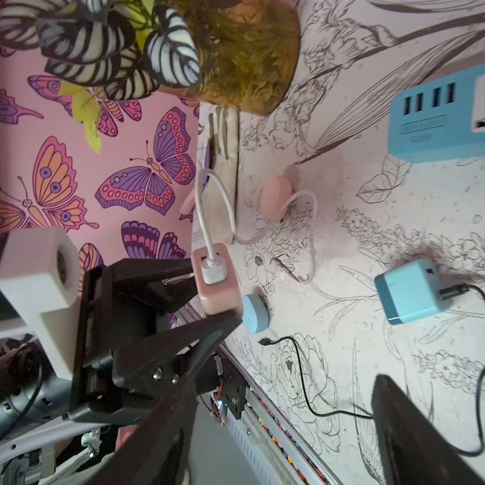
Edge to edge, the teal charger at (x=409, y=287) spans 1.9 inches.
